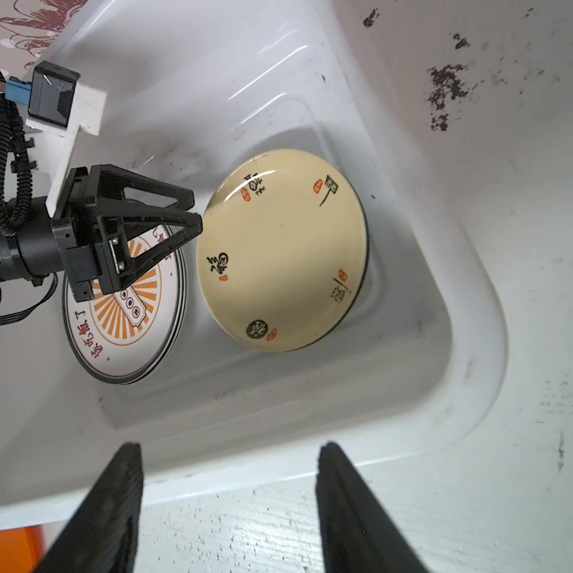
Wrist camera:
Measure the gap from the fingertips to the cream plate at pixel (281,253).
A) 23.6 centimeters
B) 51.0 centimeters
C) 110.1 centimeters
D) 238.1 centimeters
Answer: A)
Is the black-rimmed sunburst plate at pixel (123,320) right of the gripper or left of it?
A) left
B) right
Answer: A)
Estimate how much forward motion is left before the fingertips draw even with the black-rimmed sunburst plate at pixel (123,320).
A) 57.0 centimeters
B) 27.2 centimeters
Answer: B)
